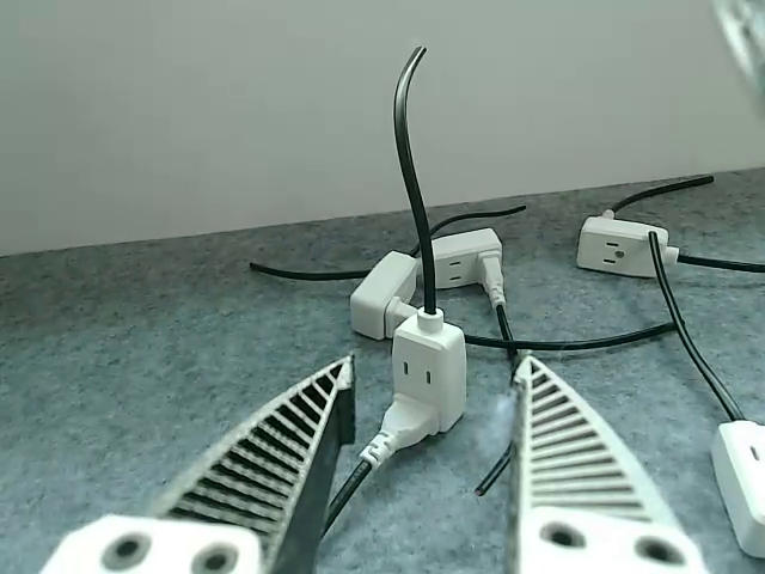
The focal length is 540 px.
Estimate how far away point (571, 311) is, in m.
0.312
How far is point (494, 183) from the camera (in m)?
0.454
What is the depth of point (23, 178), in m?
0.418
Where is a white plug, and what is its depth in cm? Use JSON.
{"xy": [739, 441], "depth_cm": 20.9}
